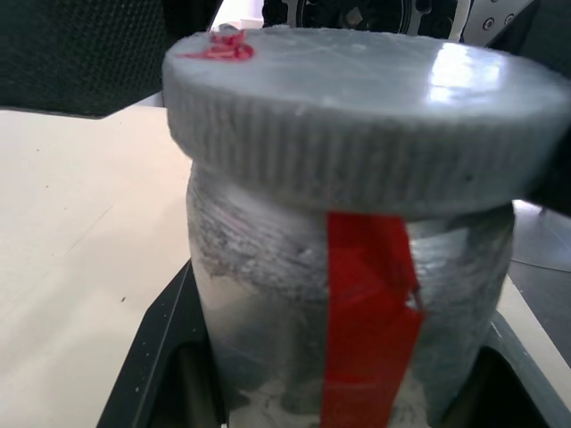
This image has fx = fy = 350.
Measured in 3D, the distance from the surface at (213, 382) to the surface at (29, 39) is 69 mm.
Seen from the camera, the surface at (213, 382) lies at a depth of 64 mm.
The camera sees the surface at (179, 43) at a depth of 63 mm.
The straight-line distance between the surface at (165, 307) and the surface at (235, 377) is 18 mm.
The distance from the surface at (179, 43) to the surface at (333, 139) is 36 mm.
